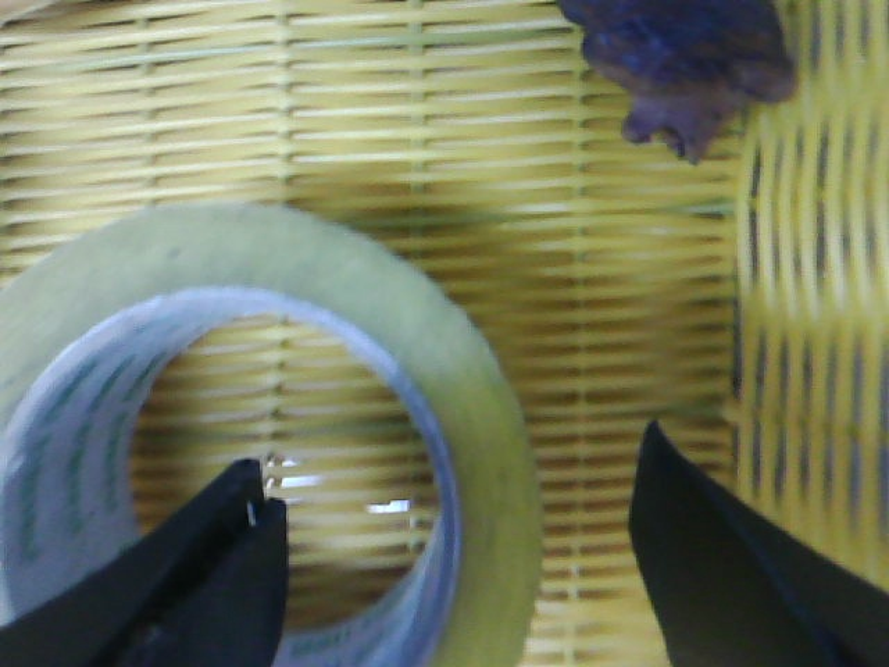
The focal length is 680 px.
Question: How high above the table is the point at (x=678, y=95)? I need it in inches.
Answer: 0.9

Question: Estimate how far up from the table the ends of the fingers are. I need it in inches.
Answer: 1.9

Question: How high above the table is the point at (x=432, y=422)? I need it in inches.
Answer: 1.9

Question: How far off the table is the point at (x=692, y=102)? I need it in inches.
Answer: 0.8

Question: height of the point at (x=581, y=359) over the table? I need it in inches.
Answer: 0.0

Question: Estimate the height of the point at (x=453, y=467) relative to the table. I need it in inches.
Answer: 1.9

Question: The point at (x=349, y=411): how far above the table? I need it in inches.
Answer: 0.0

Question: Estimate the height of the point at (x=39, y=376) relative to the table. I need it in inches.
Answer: 2.0

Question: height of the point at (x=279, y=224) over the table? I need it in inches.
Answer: 1.9

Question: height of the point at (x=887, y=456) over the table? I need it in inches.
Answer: 1.4

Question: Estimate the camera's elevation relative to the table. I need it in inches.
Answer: 6.5

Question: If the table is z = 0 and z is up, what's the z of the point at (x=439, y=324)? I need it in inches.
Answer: 1.8

